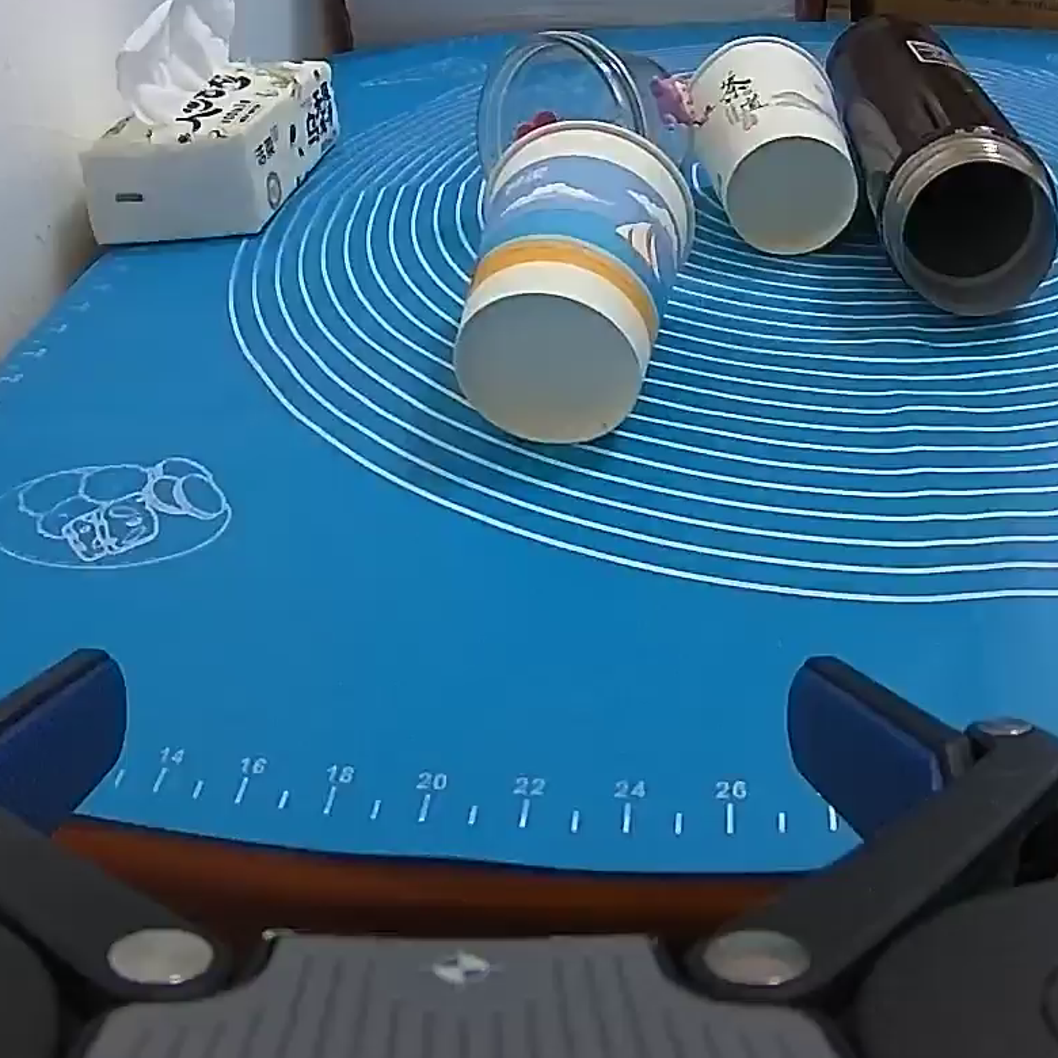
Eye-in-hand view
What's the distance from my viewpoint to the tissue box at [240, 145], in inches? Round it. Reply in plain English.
Relative to the camera, the tissue box at [240, 145] sits at a depth of 17 inches.
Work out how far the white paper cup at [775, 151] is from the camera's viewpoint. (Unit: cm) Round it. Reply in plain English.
In this image, the depth of the white paper cup at [775, 151] is roughly 34 centimetres.
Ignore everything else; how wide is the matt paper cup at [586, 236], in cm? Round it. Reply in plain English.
From the image, the width of the matt paper cup at [586, 236] is estimated at 5 centimetres.
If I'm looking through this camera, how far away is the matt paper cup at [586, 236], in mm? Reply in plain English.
In camera coordinates, the matt paper cup at [586, 236] has a depth of 268 millimetres.
